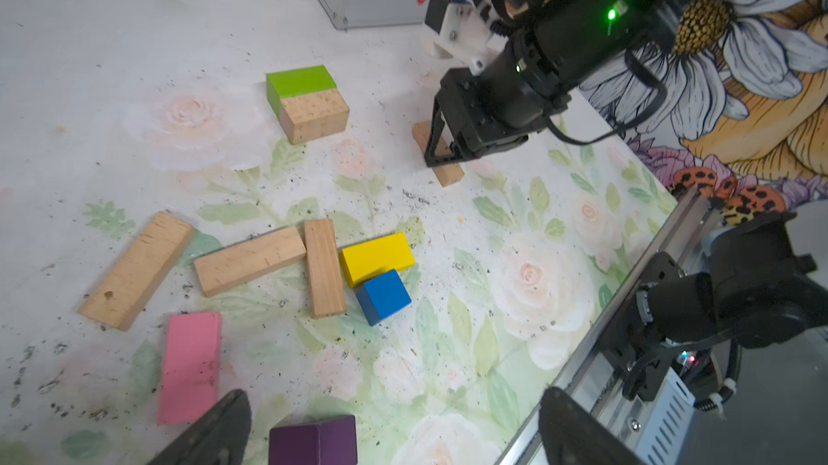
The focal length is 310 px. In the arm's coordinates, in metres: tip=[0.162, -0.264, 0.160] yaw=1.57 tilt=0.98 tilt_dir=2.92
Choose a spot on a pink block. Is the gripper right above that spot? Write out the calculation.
Pink block: pixel (191, 363)
Going straight down, the gripper lands at: (329, 408)
Offset right in the image ≈ -0.090 m
Offset up in the image ≈ 0.025 m
Image right, in the arm's axes = (cos(yaw), sin(yaw)) = (cos(1.57), sin(1.57)) = (0.001, 1.000)
Image up, in the arm's axes = (-sin(yaw), cos(yaw)) = (-1.000, 0.001)
Move = offset right × image right + offset up × image up = -0.090 × (0.001, 1.000) + 0.025 × (-1.000, 0.001) = (-0.025, -0.090) m
Target = tip + move = (0.162, -0.264) + (-0.025, -0.090) = (0.137, -0.354) m
Distance to move = √((-0.025)² + (-0.090)²) = 0.093 m
Lined up (within 0.02 m)? 0.093 ≥ 0.02, so no
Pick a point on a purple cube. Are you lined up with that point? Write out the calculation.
Purple cube: pixel (312, 452)
Going straight down, the gripper lands at: (329, 408)
Offset right in the image ≈ -0.012 m
Offset up in the image ≈ -0.021 m
Image right, in the arm's axes = (cos(yaw), sin(yaw)) = (cos(1.57), sin(1.57)) = (0.001, 1.000)
Image up, in the arm's axes = (-sin(yaw), cos(yaw)) = (-1.000, 0.001)
Move = offset right × image right + offset up × image up = -0.012 × (0.001, 1.000) + (-0.021) × (-1.000, 0.001) = (0.021, -0.012) m
Target = tip + move = (0.162, -0.264) + (0.021, -0.012) = (0.183, -0.276) m
Distance to move = √(0.021² + (-0.012)²) = 0.024 m
Lined up (within 0.02 m)? 0.024 ≥ 0.02, so no
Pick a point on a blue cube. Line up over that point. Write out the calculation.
Blue cube: pixel (382, 295)
Going straight down, the gripper lands at: (329, 408)
Offset right in the image ≈ 0.029 m
Offset up in the image ≈ 0.072 m
Image right, in the arm's axes = (cos(yaw), sin(yaw)) = (cos(1.57), sin(1.57)) = (0.001, 1.000)
Image up, in the arm's axes = (-sin(yaw), cos(yaw)) = (-1.000, 0.001)
Move = offset right × image right + offset up × image up = 0.029 × (0.001, 1.000) + 0.072 × (-1.000, 0.001) = (-0.072, 0.029) m
Target = tip + move = (0.162, -0.264) + (-0.072, 0.029) = (0.090, -0.235) m
Distance to move = √((-0.072)² + 0.029²) = 0.078 m
Lined up to begin with (within 0.02 m)? 0.078 ≥ 0.02, so no
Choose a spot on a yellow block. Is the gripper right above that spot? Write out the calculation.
Yellow block: pixel (373, 258)
Going straight down, the gripper lands at: (329, 408)
Offset right in the image ≈ 0.025 m
Offset up in the image ≈ 0.107 m
Image right, in the arm's axes = (cos(yaw), sin(yaw)) = (cos(1.57), sin(1.57)) = (0.001, 1.000)
Image up, in the arm's axes = (-sin(yaw), cos(yaw)) = (-1.000, 0.001)
Move = offset right × image right + offset up × image up = 0.025 × (0.001, 1.000) + 0.107 × (-1.000, 0.001) = (-0.107, 0.025) m
Target = tip + move = (0.162, -0.264) + (-0.107, 0.025) = (0.055, -0.239) m
Distance to move = √((-0.107)² + 0.025²) = 0.110 m
Lined up (within 0.02 m)? 0.110 ≥ 0.02, so no
